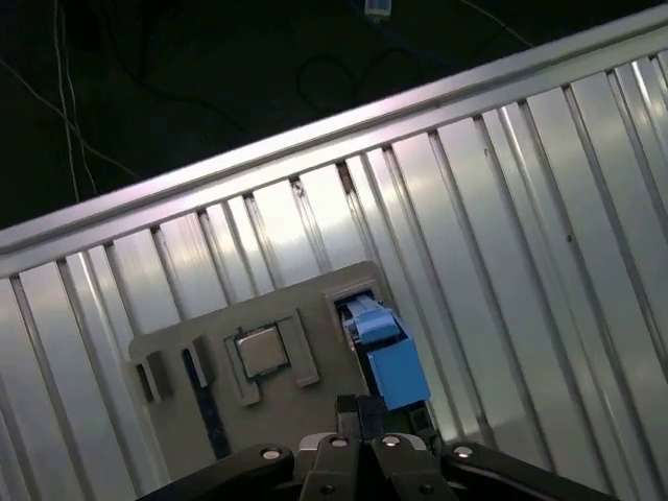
How far into the scene is pixel x=100, y=383, counting from the camera in m? -> approx. 0.332 metres
So how far away from us is pixel x=519, y=58 in this picture in m? -> approx. 0.341 metres
Please give distance of pixel x=179, y=303 from pixel x=297, y=380. (Unit: m) -> approx. 0.115 metres
If I'm looking through this camera, how far away is pixel x=297, y=210 in m? -> approx. 0.339 metres
